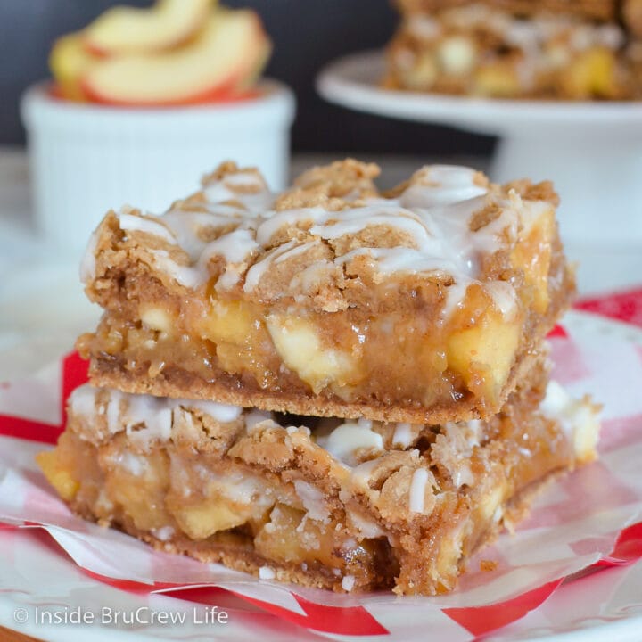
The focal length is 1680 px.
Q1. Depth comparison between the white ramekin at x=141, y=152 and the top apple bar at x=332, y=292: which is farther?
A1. the white ramekin

